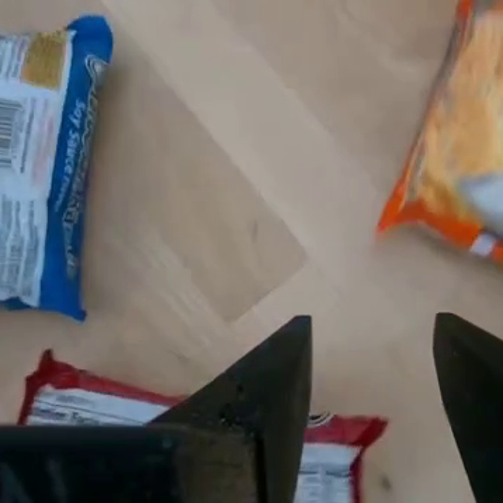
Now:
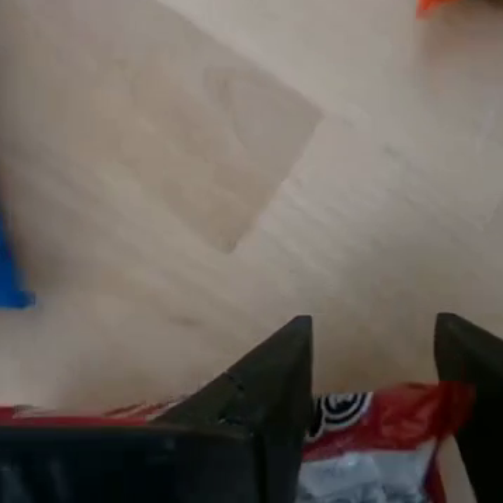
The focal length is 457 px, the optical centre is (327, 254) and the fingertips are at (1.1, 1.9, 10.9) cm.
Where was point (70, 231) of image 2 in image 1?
[125, 280]
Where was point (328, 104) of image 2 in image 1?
[313, 255]
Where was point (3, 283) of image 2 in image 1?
[73, 300]
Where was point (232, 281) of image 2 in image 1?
[224, 341]
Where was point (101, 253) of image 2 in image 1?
[142, 300]
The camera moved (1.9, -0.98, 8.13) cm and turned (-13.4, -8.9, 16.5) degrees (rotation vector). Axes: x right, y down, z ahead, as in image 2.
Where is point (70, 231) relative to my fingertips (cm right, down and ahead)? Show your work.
Match in image 1: (125, 280)
Lens distortion: small
Corrected for the turn = (125, 280) rotated by (13.4, 8.9, -16.5) degrees = (204, 219)
Disparity in x = 204 - 70 = 134 px
Pixels from centre = 204 - 327 = -123 px
Depth = (focal length * move right - pixels from centre * move ahead) / disparity = (457 * 1.9 - (-123) * 8.13) / 134 = (868.3 - (-999.99)) / 134 = 1868.29 / 134 = 13.9 cm
Right of the camera = (x - centre x) * depth / focal length = (70 - 327) * 13.9 / 457 = -7.8 cm
Down from the camera = (y - centre y) * depth / focal length = (231 - 254) * 13.9 / 457 = -0.7 cm
Offset = (right, down, depth) - fingertips = (-7.8, -0.7, 13.9) - (1.1, 1.9, 10.9) = (-8.9, -2.6, 3.0) cm
Between the fingers? no
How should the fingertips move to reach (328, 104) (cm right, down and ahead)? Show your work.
Match in image 1: (313, 255)
Lens distortion: small
Corrected for the turn = (313, 255) rotated by (13.4, 8.9, -16.5) degrees = (369, 141)
Disparity in x = 369 - 328 = 41 px
Pixels from centre = 369 - 327 = 42 px
Depth = (focal length * move right - pixels from centre * move ahead) / disparity = (457 * 1.9 - 42 * 8.13) / 41 = (868.3 - 341.46) / 41 = 526.84 / 41 = 12.8 cm
Right of the camera = (x - centre x) * depth / focal length = (328 - 327) * 12.8 / 457 = 0.0 cm
Down from the camera = (y - centre y) * depth / focal length = (104 - 254) * 12.8 / 457 = -4.2 cm
Offset = (right, down, depth) - fingertips = (0.0, -4.2, 12.8) - (1.1, 1.9, 10.9) = (-1.1, -6.1, 1.9) cm
Between the fingers? no
